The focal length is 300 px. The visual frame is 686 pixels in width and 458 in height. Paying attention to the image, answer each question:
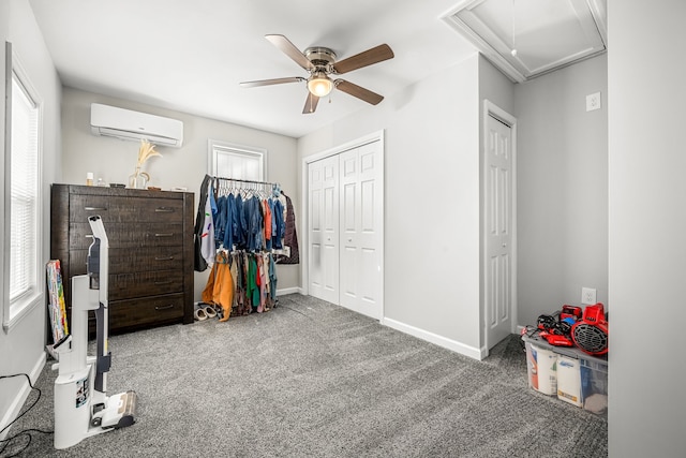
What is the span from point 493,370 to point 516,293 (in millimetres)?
1000

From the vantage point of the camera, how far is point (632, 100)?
3.84 feet

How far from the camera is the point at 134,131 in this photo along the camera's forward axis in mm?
3283

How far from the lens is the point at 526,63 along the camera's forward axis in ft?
8.50

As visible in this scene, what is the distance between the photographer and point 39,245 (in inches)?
89.0

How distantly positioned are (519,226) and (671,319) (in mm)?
1929

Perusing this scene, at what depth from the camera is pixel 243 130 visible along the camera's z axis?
4281 millimetres

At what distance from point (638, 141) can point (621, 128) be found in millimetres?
80

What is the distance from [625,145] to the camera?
1.19m

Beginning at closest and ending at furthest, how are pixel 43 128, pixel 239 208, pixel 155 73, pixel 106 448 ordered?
pixel 106 448, pixel 43 128, pixel 155 73, pixel 239 208

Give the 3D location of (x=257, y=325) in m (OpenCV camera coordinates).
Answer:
(-0.92, 1.04, 3.24)

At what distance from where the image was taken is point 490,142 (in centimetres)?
256

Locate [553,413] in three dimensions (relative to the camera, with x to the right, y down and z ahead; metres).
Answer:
(1.22, 1.06, 1.73)

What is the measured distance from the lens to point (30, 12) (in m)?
1.98

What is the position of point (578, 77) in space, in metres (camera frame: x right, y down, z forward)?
(2.00, -1.28, 2.55)

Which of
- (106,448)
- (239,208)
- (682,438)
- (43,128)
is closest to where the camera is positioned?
(682,438)

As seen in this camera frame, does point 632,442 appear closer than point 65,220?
Yes

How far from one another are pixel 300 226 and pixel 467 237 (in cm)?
276

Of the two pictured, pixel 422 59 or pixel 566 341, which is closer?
pixel 566 341

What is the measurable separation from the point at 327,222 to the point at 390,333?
1.82 meters

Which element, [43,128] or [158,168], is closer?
[43,128]

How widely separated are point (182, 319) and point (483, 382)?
9.64 feet

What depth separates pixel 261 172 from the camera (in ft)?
14.6
